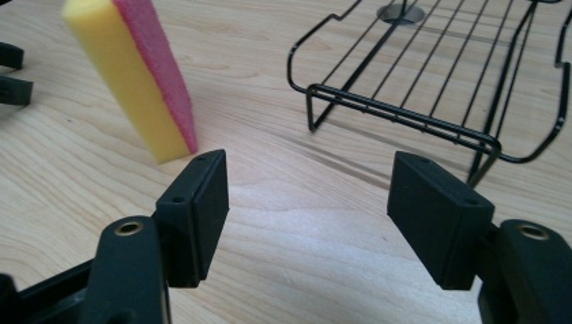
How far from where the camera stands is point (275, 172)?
199 millimetres

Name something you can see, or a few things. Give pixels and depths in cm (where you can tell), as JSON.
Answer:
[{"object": "wire rack", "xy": [431, 74]}, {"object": "sponge", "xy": [136, 74], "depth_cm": 15.7}]

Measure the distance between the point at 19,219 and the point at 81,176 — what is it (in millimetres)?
44

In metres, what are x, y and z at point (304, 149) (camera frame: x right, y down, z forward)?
(0.013, -0.009, 0.209)

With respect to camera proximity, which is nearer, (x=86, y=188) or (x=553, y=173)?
(x=553, y=173)

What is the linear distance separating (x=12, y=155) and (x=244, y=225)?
20.4 cm

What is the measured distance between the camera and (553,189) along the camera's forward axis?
0.568 feet

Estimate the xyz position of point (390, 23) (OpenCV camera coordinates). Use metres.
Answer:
(0.108, -0.144, 0.307)

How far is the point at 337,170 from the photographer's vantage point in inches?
7.68

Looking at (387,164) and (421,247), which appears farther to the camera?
(387,164)

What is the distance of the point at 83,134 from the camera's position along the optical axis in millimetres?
240

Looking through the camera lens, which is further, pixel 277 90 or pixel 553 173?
pixel 277 90

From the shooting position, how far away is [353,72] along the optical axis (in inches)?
10.26

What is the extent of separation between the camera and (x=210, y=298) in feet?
0.50

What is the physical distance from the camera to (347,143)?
0.684 ft

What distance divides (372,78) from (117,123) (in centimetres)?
21.8

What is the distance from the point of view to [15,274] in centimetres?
17.0

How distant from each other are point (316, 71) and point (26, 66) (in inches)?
12.57
